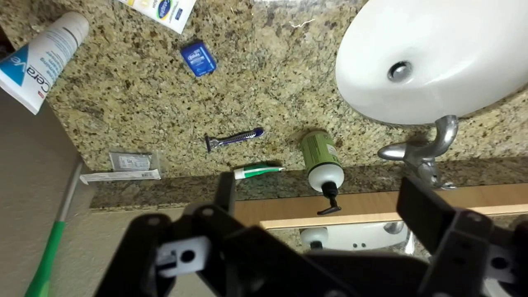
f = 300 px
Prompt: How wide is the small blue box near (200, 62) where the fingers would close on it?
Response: Close to 0.040 metres.

